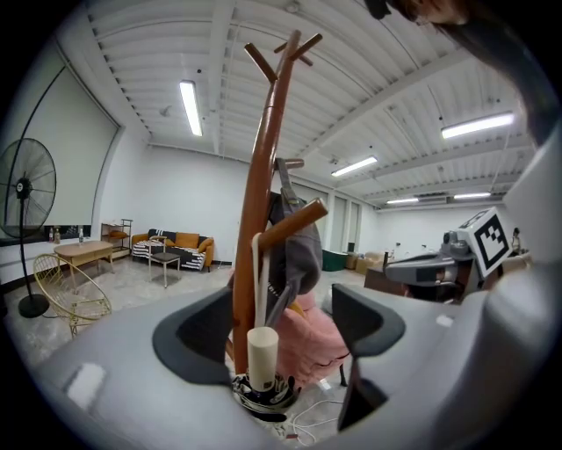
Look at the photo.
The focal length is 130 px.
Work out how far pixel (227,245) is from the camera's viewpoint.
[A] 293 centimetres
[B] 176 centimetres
[A] 293 centimetres
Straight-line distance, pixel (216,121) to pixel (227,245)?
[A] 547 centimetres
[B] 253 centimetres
[B] 253 centimetres
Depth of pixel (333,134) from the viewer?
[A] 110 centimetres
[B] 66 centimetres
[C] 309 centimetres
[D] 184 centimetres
[D] 184 centimetres
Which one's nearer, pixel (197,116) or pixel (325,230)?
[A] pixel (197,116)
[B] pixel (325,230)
[A] pixel (197,116)
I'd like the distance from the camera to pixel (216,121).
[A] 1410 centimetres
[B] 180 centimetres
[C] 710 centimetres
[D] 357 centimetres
[B] 180 centimetres
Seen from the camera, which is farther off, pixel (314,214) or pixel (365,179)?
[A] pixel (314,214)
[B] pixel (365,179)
[B] pixel (365,179)
